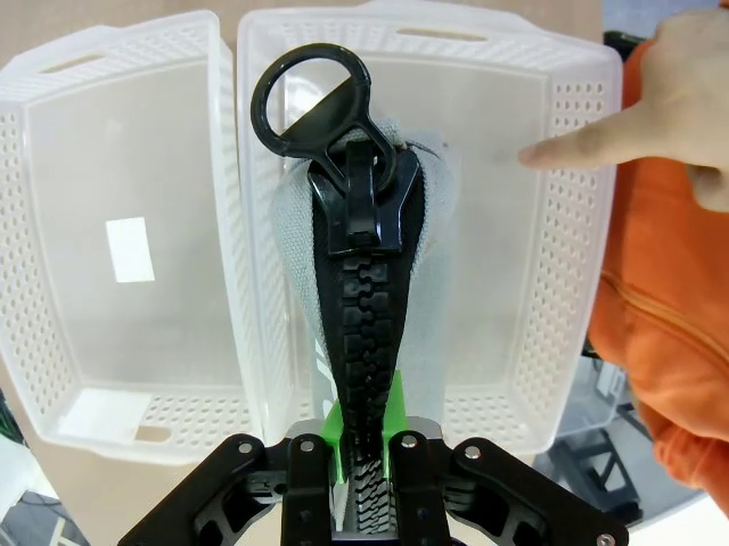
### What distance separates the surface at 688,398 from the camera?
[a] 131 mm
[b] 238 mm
[b] 238 mm

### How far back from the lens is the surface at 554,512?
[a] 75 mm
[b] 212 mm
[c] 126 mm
[a] 75 mm

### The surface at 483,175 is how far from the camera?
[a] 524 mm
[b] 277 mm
[b] 277 mm

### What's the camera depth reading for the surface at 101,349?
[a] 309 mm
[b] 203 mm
[a] 309 mm

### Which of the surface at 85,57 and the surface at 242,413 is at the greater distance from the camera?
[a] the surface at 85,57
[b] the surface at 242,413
[b] the surface at 242,413

